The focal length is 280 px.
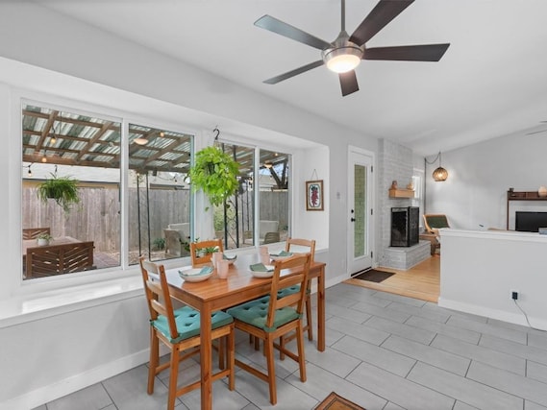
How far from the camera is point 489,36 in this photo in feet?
8.77

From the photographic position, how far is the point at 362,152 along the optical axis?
5320mm

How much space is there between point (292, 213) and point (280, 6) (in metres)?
3.07

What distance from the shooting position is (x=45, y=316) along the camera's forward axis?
5.94 ft

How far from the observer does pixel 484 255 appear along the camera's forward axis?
3461mm

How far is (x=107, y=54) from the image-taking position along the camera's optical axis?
2.08m

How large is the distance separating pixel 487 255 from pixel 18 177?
15.4 ft

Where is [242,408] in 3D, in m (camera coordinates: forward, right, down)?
(1.85, -0.21, 1.34)

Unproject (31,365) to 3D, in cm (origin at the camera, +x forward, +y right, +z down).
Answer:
(177, -157, 104)

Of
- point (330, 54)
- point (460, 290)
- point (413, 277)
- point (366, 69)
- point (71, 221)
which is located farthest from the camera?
point (413, 277)

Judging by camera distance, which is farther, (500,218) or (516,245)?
(500,218)

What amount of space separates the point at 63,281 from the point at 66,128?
1.29 metres

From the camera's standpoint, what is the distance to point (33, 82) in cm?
197

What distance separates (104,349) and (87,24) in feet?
7.83

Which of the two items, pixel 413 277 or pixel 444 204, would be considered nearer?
pixel 413 277

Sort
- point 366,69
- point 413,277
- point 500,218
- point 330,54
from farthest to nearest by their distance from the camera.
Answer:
1. point 500,218
2. point 413,277
3. point 366,69
4. point 330,54

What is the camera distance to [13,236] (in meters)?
2.04

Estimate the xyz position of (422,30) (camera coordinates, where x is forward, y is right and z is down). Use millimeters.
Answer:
(2396, 1223, -1443)

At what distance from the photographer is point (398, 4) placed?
1.36 m

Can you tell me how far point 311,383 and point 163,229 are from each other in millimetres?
2015

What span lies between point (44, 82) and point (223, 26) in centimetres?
136

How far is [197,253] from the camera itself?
278cm

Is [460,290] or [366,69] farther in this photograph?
[460,290]
